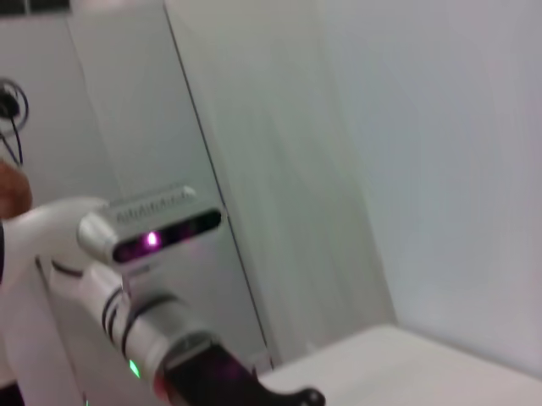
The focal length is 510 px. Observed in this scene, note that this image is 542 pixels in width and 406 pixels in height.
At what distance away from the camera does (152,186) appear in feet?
5.333

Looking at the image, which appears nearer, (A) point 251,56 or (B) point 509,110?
(B) point 509,110

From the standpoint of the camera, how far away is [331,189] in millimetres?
1085

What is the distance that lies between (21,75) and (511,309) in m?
1.400

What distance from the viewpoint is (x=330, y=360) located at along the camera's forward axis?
779mm

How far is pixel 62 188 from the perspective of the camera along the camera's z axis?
152.6 centimetres

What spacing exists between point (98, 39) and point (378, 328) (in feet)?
3.915

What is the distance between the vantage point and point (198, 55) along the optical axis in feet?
4.917

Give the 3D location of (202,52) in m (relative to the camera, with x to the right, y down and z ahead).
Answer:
(-0.210, -0.435, 1.466)

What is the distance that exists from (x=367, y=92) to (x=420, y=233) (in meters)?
0.203

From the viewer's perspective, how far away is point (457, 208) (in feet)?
2.010

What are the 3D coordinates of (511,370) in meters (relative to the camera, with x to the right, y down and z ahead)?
(0.276, 0.196, 0.609)

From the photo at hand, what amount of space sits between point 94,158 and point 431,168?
3.892ft

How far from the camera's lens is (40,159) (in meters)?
1.496

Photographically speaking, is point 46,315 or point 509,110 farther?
point 46,315

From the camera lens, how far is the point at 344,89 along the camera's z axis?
73.9 centimetres

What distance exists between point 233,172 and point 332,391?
0.973 metres

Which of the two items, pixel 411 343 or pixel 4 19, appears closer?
pixel 411 343

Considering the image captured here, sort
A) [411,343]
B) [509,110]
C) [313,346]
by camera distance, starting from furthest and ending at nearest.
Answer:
[313,346]
[411,343]
[509,110]

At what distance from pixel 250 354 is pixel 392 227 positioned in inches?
49.05

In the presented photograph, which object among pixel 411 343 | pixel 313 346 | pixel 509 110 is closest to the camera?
pixel 509 110

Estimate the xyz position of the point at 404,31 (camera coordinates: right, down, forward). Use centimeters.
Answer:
(14.5, -19.7, 58.7)

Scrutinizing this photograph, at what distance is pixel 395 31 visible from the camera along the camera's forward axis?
60.0 cm
